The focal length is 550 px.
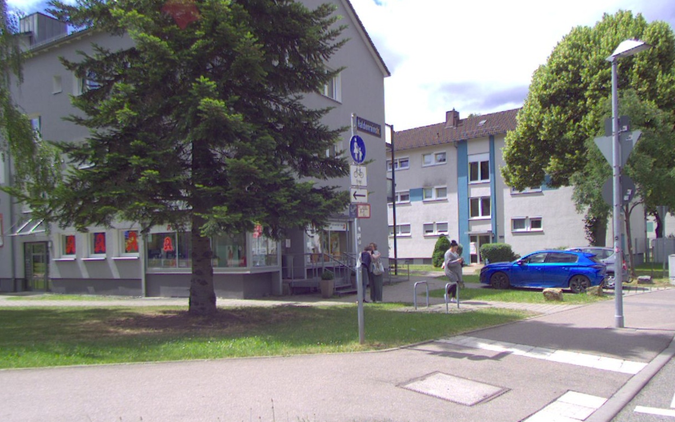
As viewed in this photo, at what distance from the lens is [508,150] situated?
32.8 metres

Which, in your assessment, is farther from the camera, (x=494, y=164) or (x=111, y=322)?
(x=494, y=164)

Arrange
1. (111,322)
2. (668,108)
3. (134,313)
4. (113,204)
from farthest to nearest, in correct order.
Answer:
(668,108) → (134,313) → (111,322) → (113,204)

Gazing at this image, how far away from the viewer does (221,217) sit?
925cm

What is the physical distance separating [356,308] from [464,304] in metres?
3.14

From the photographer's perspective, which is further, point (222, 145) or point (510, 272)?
point (510, 272)

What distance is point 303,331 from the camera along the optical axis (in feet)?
30.3

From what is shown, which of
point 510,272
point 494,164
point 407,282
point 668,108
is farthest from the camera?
point 494,164

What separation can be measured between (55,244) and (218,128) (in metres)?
15.8

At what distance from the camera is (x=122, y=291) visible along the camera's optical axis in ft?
64.9

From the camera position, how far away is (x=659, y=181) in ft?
80.6

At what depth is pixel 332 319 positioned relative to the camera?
37.3 ft

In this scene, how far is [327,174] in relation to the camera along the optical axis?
12.9 meters

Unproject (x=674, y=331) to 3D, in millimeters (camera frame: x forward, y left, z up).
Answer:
(9803, -5915, -2041)

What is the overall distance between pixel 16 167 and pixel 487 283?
1668 centimetres

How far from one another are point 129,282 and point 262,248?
5.49 m

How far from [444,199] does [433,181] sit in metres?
1.66

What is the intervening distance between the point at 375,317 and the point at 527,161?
967 inches

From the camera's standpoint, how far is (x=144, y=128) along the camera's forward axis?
37.0 feet

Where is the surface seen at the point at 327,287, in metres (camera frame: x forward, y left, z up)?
(16.92, 0.33, -2.29)

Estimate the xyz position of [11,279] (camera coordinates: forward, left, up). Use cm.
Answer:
(2324, 1433, -290)

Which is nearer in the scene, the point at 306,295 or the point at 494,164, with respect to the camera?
the point at 306,295

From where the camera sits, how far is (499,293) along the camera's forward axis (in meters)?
17.0
